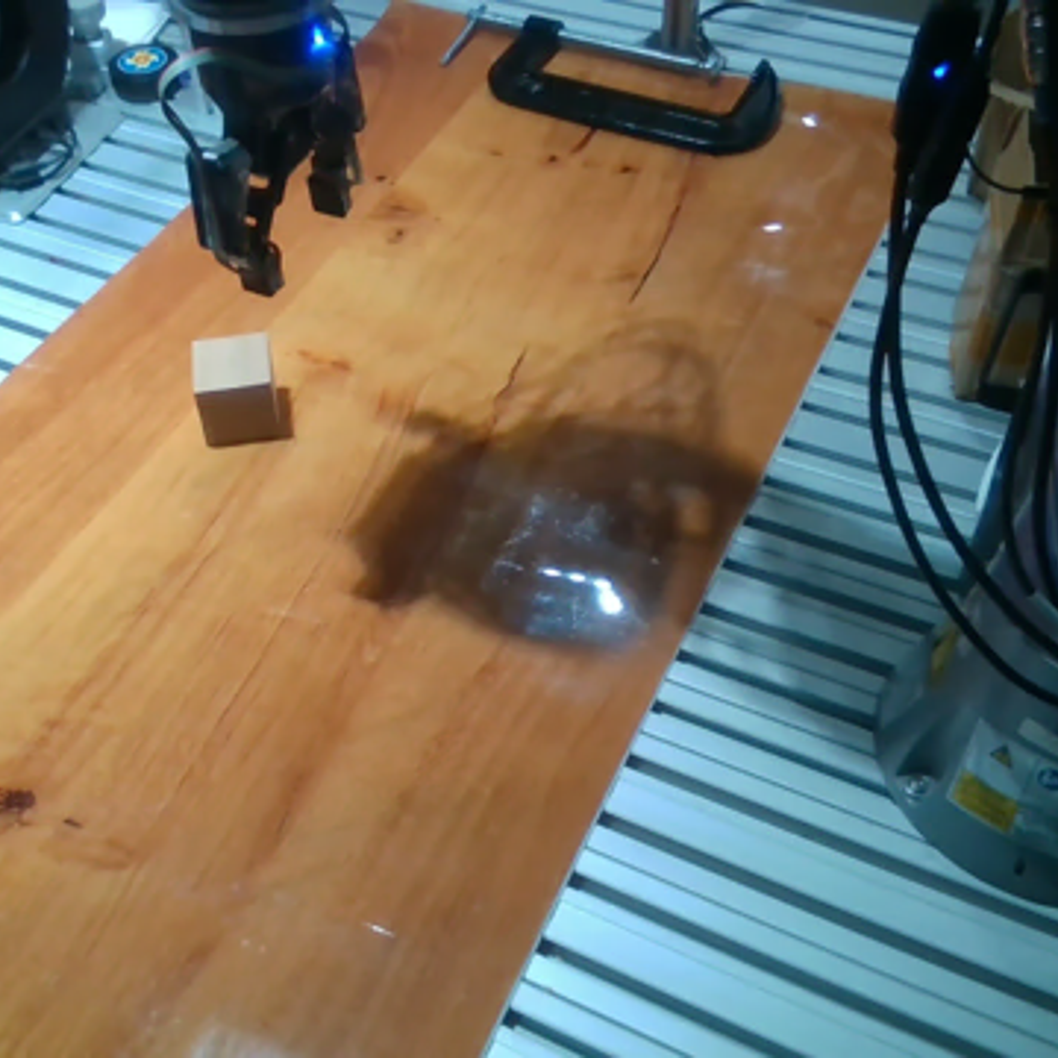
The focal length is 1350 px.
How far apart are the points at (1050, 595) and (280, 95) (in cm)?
47.6
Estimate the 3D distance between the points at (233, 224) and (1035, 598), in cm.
46.8
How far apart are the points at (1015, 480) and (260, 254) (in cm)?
43.9
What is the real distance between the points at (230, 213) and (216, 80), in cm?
6.9
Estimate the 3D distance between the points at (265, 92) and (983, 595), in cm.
46.3
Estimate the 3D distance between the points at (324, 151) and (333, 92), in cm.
3.6
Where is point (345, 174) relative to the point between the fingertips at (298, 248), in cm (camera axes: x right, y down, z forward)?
2.9, -4.6, 0.2
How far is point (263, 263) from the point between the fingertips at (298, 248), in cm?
5.5
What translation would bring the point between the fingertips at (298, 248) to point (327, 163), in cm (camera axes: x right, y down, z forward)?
1.9, -5.3, -0.2
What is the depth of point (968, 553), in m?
0.730
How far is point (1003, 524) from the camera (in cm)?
70.6
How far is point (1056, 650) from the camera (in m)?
0.669
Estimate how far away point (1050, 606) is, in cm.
67.2
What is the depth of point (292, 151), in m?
0.768
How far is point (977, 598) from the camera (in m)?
0.710
